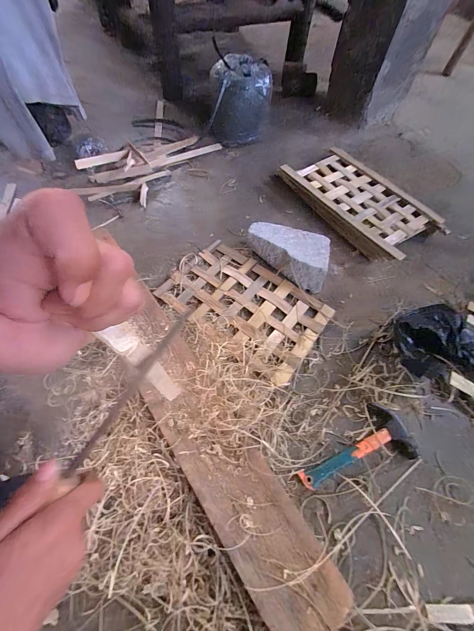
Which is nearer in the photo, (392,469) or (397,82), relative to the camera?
(392,469)

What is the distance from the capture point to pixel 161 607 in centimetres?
37.6

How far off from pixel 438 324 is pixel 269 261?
37.2 cm

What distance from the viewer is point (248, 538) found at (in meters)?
0.38

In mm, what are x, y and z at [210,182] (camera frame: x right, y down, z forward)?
(-80, -411, 841)

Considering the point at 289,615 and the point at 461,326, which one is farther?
the point at 461,326

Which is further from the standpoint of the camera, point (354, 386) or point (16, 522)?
point (354, 386)

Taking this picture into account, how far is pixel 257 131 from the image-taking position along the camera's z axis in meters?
0.90

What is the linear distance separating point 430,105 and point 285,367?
1.59m

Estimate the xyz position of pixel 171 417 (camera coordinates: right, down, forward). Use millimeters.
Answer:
(-108, 171, 455)

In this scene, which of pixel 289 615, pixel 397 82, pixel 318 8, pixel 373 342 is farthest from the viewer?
pixel 318 8

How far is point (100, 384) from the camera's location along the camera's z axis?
510 mm

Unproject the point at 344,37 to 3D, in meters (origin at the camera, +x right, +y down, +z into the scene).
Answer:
(0.369, -0.956, 0.939)

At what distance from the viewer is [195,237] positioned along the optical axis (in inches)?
28.61

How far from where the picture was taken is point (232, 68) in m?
0.81

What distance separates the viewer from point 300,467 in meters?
0.46

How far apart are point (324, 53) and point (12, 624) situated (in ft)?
4.93

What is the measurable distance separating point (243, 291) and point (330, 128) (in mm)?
724

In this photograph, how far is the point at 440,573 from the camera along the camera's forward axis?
0.41m

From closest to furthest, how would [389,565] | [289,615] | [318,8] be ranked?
[289,615] < [389,565] < [318,8]

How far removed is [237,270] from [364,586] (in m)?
0.60

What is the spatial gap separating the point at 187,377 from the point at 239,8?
53.56 inches

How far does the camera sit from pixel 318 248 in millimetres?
638
